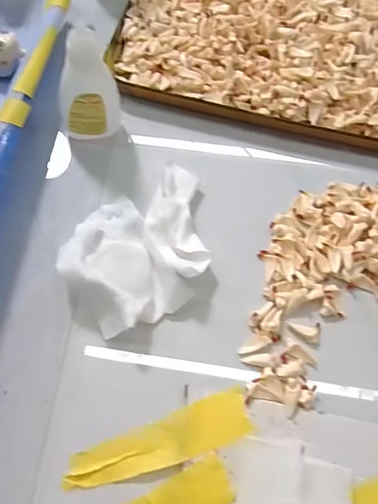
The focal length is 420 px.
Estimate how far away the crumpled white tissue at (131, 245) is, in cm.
21.2
